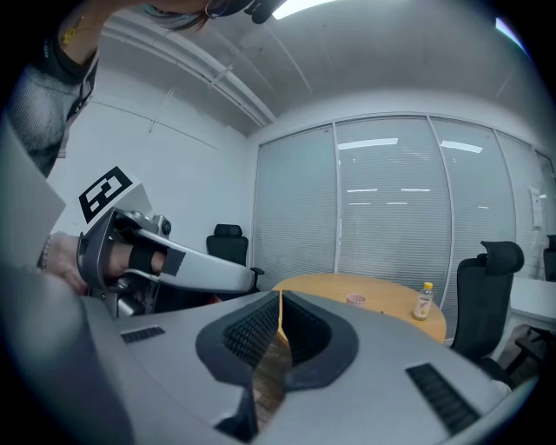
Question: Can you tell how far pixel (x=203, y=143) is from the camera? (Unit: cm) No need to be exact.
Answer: 133 centimeters

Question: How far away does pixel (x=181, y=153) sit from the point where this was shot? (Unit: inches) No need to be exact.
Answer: 45 inches

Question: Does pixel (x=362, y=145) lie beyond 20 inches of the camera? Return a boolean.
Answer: True

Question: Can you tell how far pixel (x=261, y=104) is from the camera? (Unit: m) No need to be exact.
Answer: 1.41 meters

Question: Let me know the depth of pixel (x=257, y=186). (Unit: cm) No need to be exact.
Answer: 175 centimeters

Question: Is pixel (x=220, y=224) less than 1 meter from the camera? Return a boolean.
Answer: False

